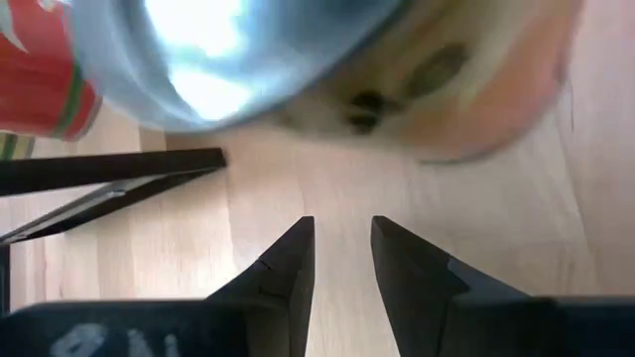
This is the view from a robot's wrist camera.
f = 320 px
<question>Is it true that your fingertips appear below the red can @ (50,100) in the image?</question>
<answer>Yes.</answer>
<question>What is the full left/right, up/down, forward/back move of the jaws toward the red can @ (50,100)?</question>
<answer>That's 0.124 m to the left, 0.039 m up and 0.041 m forward.</answer>
